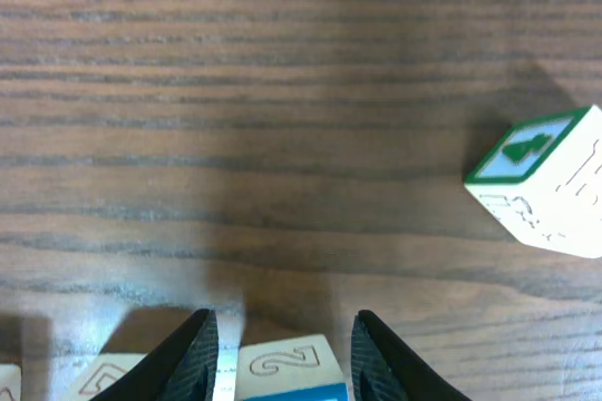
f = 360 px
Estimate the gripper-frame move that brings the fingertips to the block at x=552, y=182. 2.9 inches right, 1.4 inches up and 0.7 inches forward
